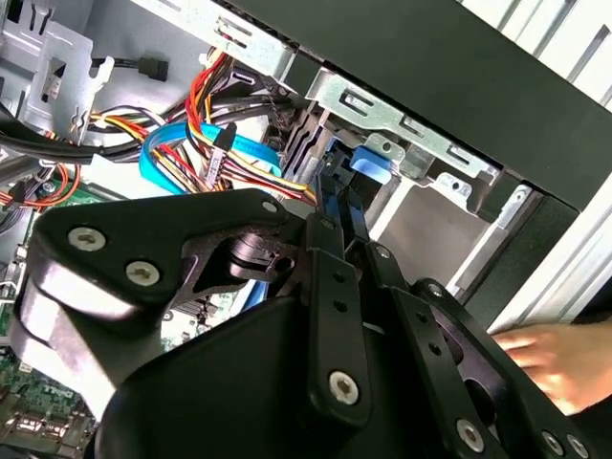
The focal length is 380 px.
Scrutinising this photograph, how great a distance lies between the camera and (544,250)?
15.7 centimetres

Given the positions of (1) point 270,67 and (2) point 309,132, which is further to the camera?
(2) point 309,132

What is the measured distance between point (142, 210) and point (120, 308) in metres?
0.027

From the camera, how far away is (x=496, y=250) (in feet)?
0.526

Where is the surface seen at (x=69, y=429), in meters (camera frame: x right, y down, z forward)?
(-0.224, 0.192, 0.356)

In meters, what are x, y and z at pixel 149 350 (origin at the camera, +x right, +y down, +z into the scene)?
(-0.029, 0.023, 0.069)

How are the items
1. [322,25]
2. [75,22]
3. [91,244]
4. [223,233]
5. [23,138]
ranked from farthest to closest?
1. [75,22]
2. [23,138]
3. [322,25]
4. [223,233]
5. [91,244]

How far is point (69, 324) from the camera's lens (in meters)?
0.066

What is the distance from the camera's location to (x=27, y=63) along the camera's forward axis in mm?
253

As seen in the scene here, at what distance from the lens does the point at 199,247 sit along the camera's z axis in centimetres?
9.2

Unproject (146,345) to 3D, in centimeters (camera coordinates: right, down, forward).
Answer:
(-2.9, 2.2, 7.0)

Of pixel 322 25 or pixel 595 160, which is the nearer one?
pixel 322 25

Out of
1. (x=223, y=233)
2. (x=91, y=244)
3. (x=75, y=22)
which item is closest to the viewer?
(x=91, y=244)

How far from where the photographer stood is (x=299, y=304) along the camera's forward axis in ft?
0.296

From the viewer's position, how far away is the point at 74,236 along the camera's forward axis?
70mm

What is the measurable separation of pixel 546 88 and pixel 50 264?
0.515ft

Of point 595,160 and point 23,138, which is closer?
point 595,160

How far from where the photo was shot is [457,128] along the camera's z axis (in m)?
0.135

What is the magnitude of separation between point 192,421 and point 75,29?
28.4 cm

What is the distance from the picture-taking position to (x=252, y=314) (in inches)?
3.19
